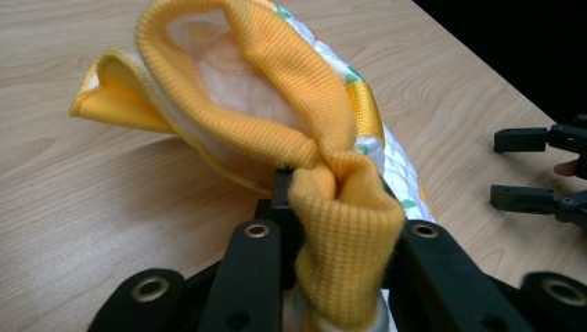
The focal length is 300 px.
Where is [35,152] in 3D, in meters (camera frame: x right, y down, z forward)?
(-0.151, -0.008, 0.174)

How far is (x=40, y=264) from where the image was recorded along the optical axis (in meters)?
0.147

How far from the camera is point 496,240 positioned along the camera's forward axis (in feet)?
0.776

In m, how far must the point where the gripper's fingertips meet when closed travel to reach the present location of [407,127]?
0.195

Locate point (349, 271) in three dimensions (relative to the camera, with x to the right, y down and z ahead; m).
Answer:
(0.012, 0.022, 0.063)

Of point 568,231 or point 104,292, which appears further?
point 568,231

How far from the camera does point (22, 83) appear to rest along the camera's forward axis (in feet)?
0.638

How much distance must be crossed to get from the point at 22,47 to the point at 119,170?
122 mm

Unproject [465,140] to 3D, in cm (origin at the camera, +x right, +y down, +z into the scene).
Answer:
(16.8, -2.5, 29.3)

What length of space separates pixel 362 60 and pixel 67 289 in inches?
11.92

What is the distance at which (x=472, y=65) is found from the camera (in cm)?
37.8

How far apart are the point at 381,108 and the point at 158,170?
7.86 inches

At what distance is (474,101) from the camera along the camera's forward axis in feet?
1.096

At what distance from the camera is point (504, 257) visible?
23.0 cm

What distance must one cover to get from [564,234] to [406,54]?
0.234 metres

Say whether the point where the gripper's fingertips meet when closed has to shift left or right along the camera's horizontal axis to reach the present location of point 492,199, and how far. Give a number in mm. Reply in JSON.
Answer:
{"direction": "right", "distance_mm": 157}

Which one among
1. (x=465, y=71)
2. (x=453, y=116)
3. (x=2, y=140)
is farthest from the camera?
(x=465, y=71)

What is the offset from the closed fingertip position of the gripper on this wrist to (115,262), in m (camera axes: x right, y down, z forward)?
(-0.103, 0.043, 0.043)

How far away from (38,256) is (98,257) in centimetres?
2.7

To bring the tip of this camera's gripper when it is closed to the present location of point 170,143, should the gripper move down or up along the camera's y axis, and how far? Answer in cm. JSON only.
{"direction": "up", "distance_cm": 2.3}

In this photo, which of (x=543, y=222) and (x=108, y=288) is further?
(x=543, y=222)

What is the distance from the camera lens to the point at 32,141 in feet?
0.580

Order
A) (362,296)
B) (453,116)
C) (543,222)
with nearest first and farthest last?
(362,296), (543,222), (453,116)

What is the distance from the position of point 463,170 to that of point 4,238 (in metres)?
0.320

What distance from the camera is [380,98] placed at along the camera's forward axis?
28.9cm

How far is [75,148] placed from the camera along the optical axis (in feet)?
0.596

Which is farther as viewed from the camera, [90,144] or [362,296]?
[90,144]
